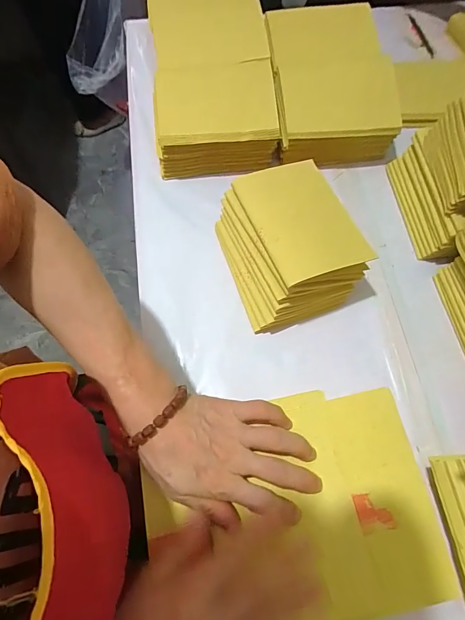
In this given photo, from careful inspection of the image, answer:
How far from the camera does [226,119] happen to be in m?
0.565

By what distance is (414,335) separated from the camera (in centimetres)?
50.9

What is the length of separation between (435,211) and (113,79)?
3.833 ft

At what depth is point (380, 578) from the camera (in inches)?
11.01

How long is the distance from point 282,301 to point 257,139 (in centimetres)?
24.6

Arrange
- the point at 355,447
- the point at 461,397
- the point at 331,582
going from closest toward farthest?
the point at 331,582, the point at 355,447, the point at 461,397

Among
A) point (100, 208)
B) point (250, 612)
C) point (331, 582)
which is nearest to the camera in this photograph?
point (250, 612)

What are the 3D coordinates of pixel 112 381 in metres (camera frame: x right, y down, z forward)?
(-0.090, 0.054, 0.285)

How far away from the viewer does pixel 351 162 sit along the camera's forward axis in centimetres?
58.9

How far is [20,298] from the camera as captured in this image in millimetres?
292

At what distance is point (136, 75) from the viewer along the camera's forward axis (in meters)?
0.704

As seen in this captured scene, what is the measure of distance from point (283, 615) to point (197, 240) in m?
0.427

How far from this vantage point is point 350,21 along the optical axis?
54.3 centimetres

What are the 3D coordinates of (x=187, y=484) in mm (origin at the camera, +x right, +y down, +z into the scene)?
(-34, 130, 282)

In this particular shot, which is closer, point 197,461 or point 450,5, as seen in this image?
point 197,461

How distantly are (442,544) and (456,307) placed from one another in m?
0.285

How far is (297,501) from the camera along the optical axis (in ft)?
0.987

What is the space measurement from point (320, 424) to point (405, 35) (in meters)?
0.771

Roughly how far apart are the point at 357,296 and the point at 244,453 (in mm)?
285

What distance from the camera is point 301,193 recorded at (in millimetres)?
455

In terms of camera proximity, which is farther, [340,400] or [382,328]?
[382,328]

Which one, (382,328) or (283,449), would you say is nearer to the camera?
(283,449)

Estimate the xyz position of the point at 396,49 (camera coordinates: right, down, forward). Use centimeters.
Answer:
(30.4, -48.2, 69.9)
